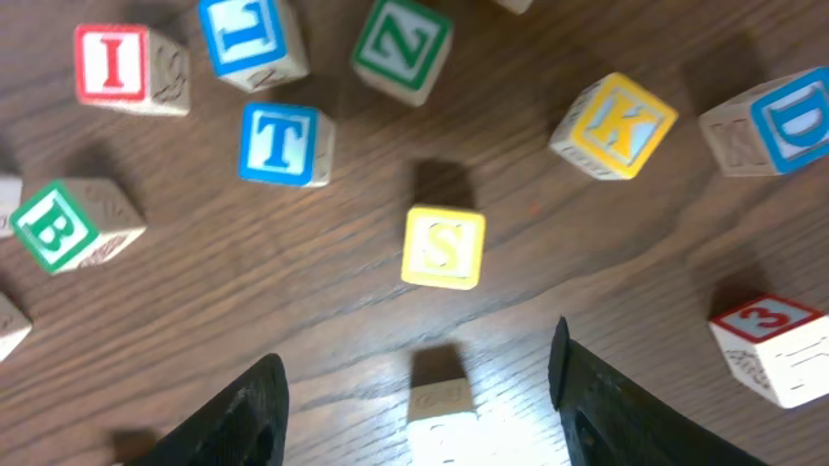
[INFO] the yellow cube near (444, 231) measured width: 3.1 centimeters
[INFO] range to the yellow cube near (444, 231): 16.5 centimeters
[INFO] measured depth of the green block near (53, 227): 17.3 centimeters
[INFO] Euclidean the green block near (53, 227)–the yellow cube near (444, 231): 16.2 centimeters
